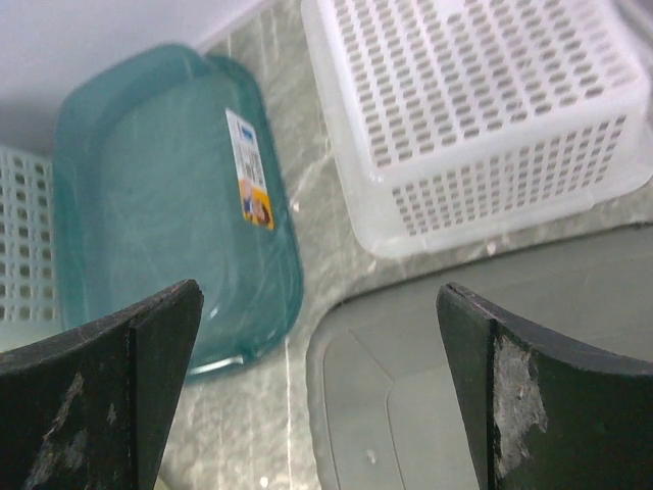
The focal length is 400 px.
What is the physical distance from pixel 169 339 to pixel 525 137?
0.834 feet

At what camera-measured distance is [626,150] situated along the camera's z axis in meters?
0.295

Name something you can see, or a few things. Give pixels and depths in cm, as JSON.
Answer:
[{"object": "white basket", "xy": [481, 111], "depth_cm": 27.9}]

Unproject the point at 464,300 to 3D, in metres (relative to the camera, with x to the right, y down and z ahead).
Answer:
(0.041, 0.018, 0.125)

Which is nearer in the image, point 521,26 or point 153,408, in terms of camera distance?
point 153,408

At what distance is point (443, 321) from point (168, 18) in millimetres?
495

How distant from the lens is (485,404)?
0.352 ft

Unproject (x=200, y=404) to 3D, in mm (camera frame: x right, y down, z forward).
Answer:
(-137, 166, 408)

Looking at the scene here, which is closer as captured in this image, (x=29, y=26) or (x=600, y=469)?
(x=600, y=469)

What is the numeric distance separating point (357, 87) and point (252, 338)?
0.258 metres

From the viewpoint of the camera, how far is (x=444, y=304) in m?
0.145

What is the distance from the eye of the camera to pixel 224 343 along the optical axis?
0.414m

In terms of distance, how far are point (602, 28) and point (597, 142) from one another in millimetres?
76

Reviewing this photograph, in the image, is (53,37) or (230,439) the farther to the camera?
(53,37)

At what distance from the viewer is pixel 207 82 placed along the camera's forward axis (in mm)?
495

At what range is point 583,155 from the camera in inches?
11.48

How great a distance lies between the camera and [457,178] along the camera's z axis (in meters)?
0.295

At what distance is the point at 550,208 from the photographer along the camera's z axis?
0.339m
